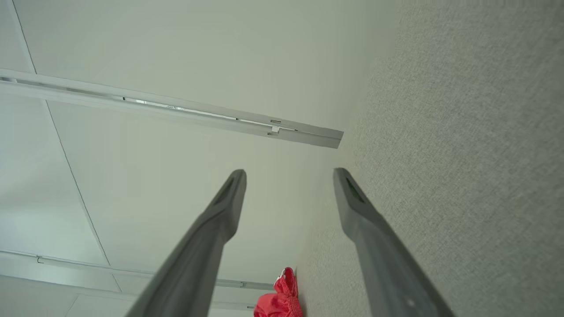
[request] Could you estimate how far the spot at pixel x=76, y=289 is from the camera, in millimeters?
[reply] 1211 millimeters
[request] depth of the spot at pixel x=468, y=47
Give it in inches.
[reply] 6.8 inches
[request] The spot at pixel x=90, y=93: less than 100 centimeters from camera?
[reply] Yes
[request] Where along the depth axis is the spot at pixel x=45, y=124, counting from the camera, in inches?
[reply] 28.2 inches
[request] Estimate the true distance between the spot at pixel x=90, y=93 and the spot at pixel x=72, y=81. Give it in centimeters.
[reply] 6.1 centimeters
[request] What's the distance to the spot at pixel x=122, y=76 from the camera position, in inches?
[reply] 26.0 inches
